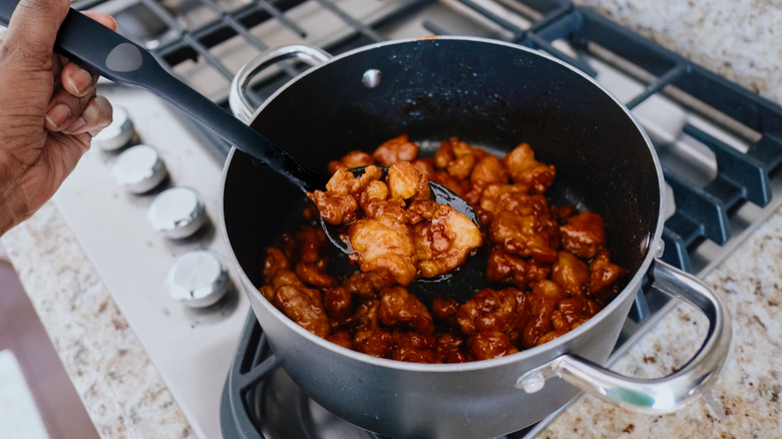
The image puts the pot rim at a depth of 40.4 centimetres.
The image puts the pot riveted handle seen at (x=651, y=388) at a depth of 39.7 centimetres.
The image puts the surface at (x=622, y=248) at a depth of 59.8 centimetres.
